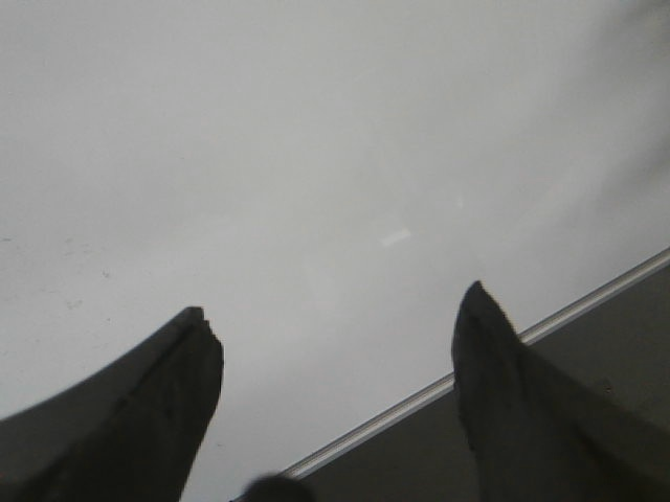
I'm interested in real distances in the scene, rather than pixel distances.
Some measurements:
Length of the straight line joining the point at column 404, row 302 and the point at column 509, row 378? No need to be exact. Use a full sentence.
The straight-line distance between the point at column 404, row 302 and the point at column 509, row 378 is 29 centimeters.
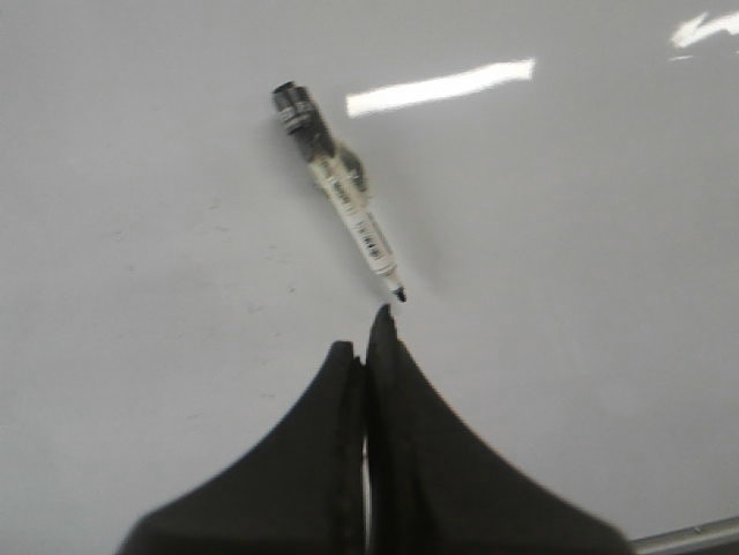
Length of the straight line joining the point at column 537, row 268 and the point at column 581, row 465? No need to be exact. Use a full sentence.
The straight-line distance between the point at column 537, row 268 and the point at column 581, row 465 is 14 centimeters.
